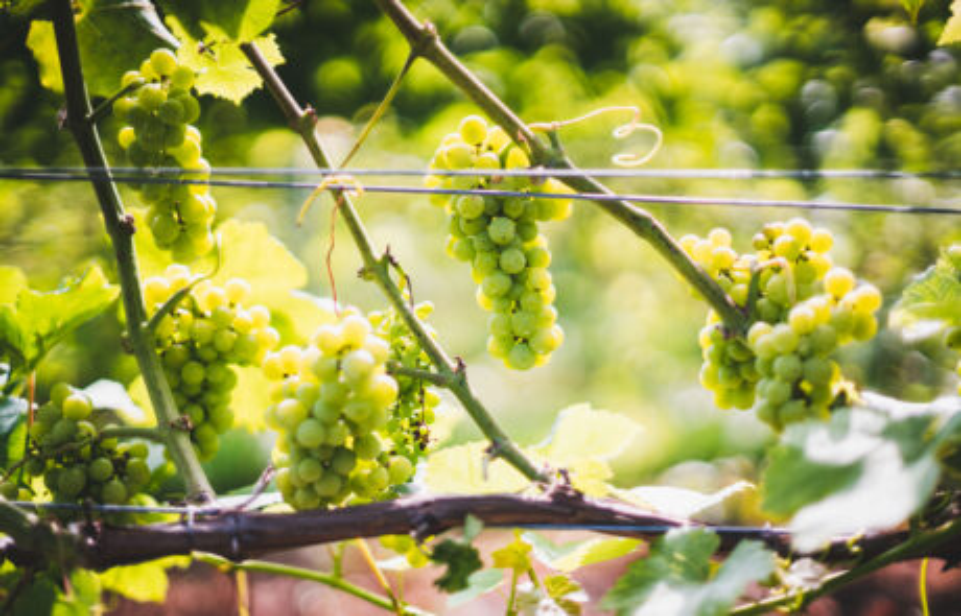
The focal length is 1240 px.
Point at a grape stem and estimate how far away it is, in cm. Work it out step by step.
Pixel: (383, 272)
Edges: (245, 46), (529, 477)
Size in the image = √((529 - 245)² + (477 - 46)²) = 516 px
Physical size ≈ 26.5 cm
Distance from the camera = focal length · physical size / size in the image = 1240 · 26.5 / 516 = 63.7 cm
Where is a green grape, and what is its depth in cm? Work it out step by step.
Pixel: (502, 237)
Edges: (469, 117), (537, 364)
Size in the image = √((537 - 469)² + (364 - 117)²) = 256 px
Physical size ≈ 13.7 cm
Distance from the camera = focal length · physical size / size in the image = 1240 · 13.7 / 256 = 66.4 cm
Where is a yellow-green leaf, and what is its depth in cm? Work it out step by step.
Pixel: (222, 63)
Edges: (180, 49), (280, 63)
Size in the image = √((280 - 180)² + (63 - 49)²) = 101 px
Physical size ≈ 5.8 cm
Distance from the camera = focal length · physical size / size in the image = 1240 · 5.8 / 101 = 71.2 cm
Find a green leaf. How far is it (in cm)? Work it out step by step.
Pixel: (680, 498)
Edges: (619, 498), (753, 487)
Size in the image = √((753 - 619)² + (498 - 487)²) = 134 px
Physical size ≈ 7.2 cm
Distance from the camera = focal length · physical size / size in the image = 1240 · 7.2 / 134 = 66.6 cm
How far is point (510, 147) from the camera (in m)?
0.664
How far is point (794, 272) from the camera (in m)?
0.627
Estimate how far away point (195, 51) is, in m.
0.693
